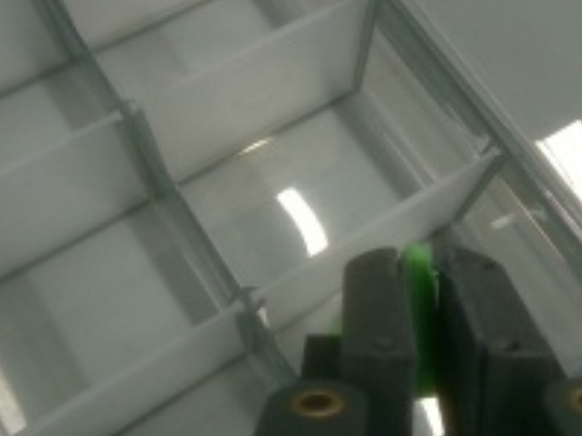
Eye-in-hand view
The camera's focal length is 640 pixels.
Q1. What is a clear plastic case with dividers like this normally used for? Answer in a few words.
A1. Sorting and storing small items

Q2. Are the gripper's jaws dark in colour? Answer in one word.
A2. Yes

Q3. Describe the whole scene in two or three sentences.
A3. A clear plastic organizer with several rectangular compartments fills most of the view, resting on a pale, glossy surface. Dark gripper jaws reach in from the bottom right, with something bright green between them. Bright reflections of light shine on the plastic and on the surface beside it.

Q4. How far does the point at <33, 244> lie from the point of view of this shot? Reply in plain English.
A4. The point at <33, 244> sits about 158 millimetres away.

